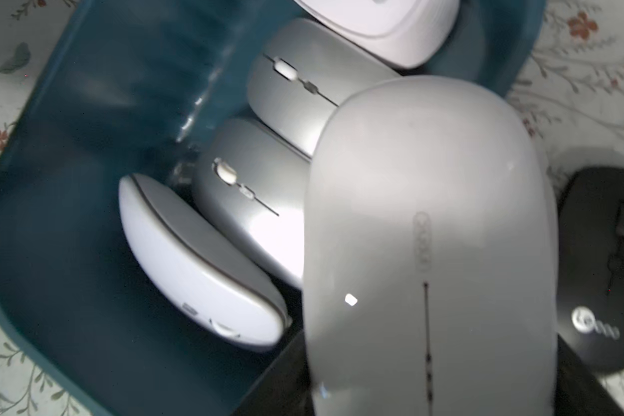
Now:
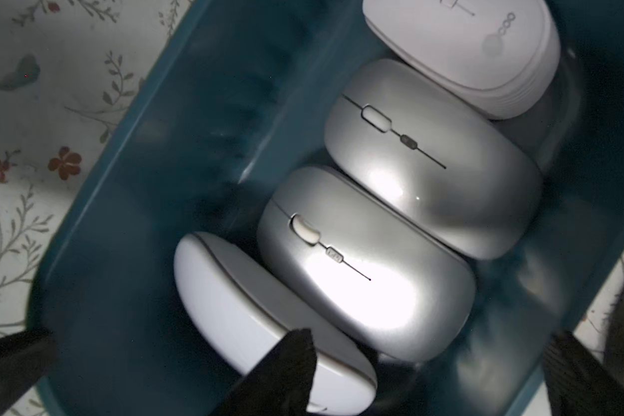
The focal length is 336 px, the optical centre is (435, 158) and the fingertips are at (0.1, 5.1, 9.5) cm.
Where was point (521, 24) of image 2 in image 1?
out of view
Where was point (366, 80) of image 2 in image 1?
[280, 37]
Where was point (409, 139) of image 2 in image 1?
[311, 85]
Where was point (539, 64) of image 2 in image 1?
[427, 6]
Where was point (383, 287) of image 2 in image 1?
[289, 222]
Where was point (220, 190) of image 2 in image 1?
[165, 145]
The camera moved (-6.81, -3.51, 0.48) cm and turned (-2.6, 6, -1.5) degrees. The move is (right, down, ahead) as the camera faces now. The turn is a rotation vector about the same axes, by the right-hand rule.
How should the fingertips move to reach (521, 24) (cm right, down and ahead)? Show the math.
Same point in image 1: out of view, so can't triangulate
Depth by eye: about 15.5 cm
Right of the camera: about 4.0 cm
Down from the camera: about -5.8 cm
Offset = (right, down, depth) - fingertips = (4.0, -5.8, 15.5) - (0.1, 5.1, 9.5) = (3.9, -10.9, 6.0) cm
Between the fingers? no
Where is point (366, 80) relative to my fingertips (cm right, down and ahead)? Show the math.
Same point in image 1: (280, 37)
Lens distortion: small
With the camera's turn undone = (280, 37) rotated by (2.6, -6, 1.5) degrees = (235, 7)
Parallax in x = 235 - 366 = -131 px
Pixels from centre = 235 - 435 = -200 px
Depth = (focal length * move right - pixels from centre * move ahead) / parallax = (336 * (-6.81) - (-200) * 0.48) / (-131) = (-2288.16 - (-96)) / (-131) = -2192.16 / (-131) = 16.7 cm
Right of the camera: about -3.4 cm
Down from the camera: about -3.6 cm
Offset = (right, down, depth) - fingertips = (-3.4, -3.6, 16.7) - (0.1, 5.1, 9.5) = (-3.5, -8.7, 7.2) cm
Between the fingers? no
